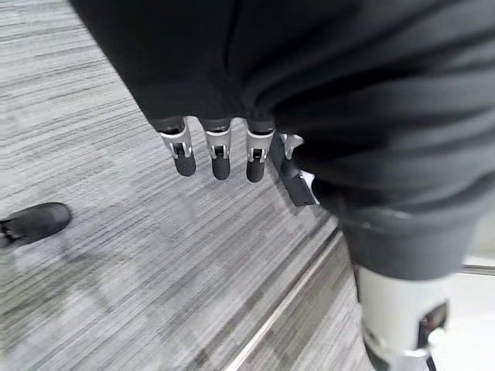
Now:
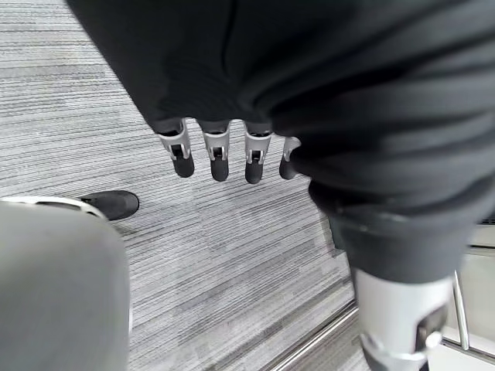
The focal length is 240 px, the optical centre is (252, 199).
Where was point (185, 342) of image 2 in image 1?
[167, 338]
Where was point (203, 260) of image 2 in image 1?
[164, 252]
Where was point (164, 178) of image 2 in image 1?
[92, 178]
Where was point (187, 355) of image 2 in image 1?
[173, 349]
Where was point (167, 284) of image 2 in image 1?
[130, 287]
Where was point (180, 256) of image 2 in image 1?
[137, 255]
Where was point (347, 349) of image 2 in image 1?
[329, 296]
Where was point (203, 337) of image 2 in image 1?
[186, 326]
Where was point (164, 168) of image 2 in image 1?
[89, 167]
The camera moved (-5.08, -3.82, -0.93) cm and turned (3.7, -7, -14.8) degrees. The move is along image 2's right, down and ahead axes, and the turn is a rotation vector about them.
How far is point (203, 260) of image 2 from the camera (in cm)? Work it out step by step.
In image 1: (164, 252)
Lens distortion: small
Corrected for the turn = (164, 252) rotated by (-3.7, 7, 14.8) degrees = (183, 246)
Shift in x = 183 - 203 = -20 px
Pixels from centre = 183 - 252 = -69 px
Depth = (focal length * move right - pixels from centre * move ahead) / shift = (240 * (-5.08) - (-69) * (-0.93)) / (-20) = (-1219.2 - 64.17) / (-20) = -1283.37 / (-20) = 64.2 cm
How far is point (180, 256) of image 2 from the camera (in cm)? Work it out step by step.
In image 1: (137, 255)
Lens distortion: small
Corrected for the turn = (137, 255) rotated by (-3.7, 7, 14.8) degrees = (158, 241)
Shift in x = 158 - 180 = -22 px
Pixels from centre = 158 - 252 = -94 px
Depth = (focal length * move right - pixels from centre * move ahead) / shift = (240 * (-5.08) - (-94) * (-0.93)) / (-22) = (-1219.2 - 87.42) / (-22) = -1306.62 / (-22) = 59.4 cm
